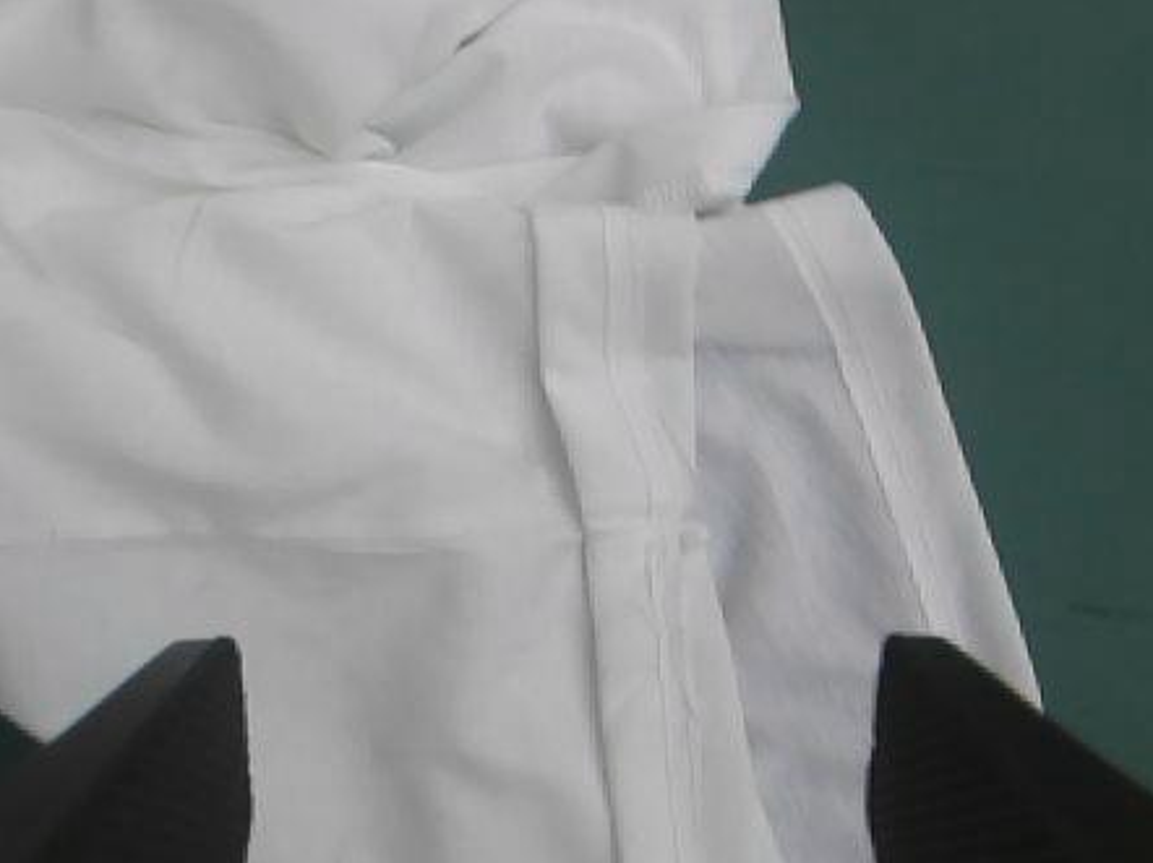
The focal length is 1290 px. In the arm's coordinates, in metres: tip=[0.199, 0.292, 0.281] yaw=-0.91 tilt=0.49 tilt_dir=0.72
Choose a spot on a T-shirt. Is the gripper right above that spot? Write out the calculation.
T-shirt: pixel (228, 348)
Going straight down, the gripper lands at: (559, 625)
Error right in the picture: about -0.078 m
Error up in the picture: about 0.063 m
Picture right, in the arm's axes = (cos(yaw), sin(yaw)) = (cos(-0.91), sin(-0.91)) = (0.614, -0.790)
Picture up, in the arm's axes = (-sin(yaw), cos(yaw)) = (0.790, 0.614)
Move = error right * picture right + error up * picture up = -0.078 * (0.614, -0.790) + 0.063 * (0.790, 0.614) = (0.002, 0.100) m
Target = tip + move = (0.199, 0.292) + (0.002, 0.100) = (0.201, 0.392) m
Length of the move = sqrt(0.002^2 + 0.100^2) = 0.100 m
Lined up (within 0.02 m)? 0.100 >= 0.02, so no
